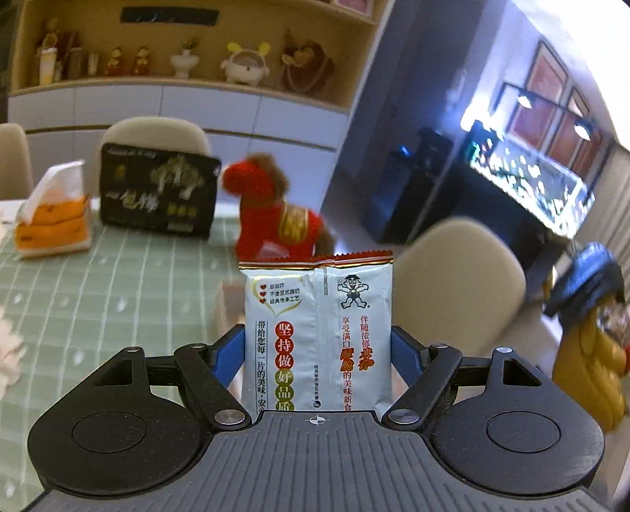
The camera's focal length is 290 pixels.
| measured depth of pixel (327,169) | 5 feet |
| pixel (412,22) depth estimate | 7 feet |
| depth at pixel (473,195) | 6 feet |
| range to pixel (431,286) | 3 feet |
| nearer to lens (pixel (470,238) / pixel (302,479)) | pixel (302,479) |
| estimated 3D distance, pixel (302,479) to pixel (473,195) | 7 feet |
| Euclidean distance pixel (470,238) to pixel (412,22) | 9 feet |
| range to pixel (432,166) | 7 feet |
